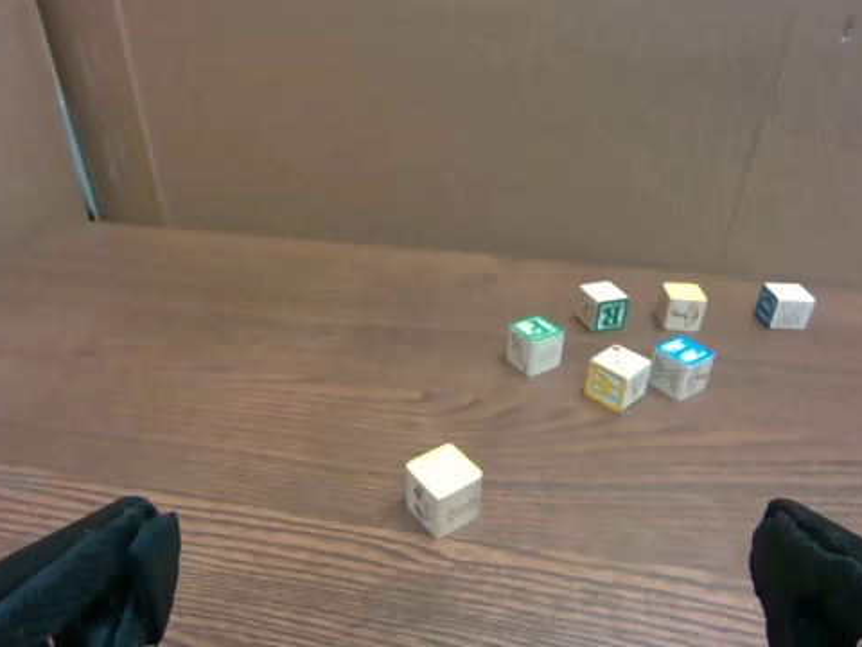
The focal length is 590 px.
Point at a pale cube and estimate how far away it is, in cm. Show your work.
Pixel: (442, 475)
Endpoints: (408, 507), (480, 471)
Size in pixels = √((480 − 408)² + (507 − 471)²) = 80 px
Physical size ≈ 4.4 cm
Depth = focal length × physical size / size in pixels = 590 × 4.4 / 80 = 32.5 cm
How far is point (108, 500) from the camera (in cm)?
31.7
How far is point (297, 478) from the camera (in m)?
0.334
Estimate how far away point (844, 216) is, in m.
0.547
